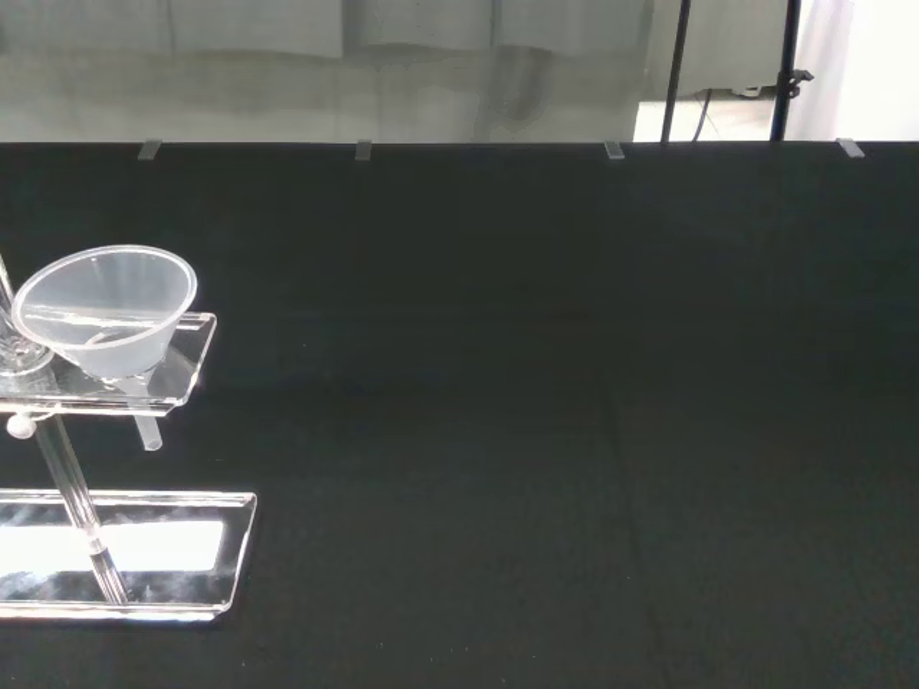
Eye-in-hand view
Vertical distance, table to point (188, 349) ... 7.1 in.
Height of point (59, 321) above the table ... 7.7 in.
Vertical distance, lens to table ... 19.6 in.
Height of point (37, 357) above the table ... 7.2 in.
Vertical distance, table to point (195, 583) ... 0.0 in.
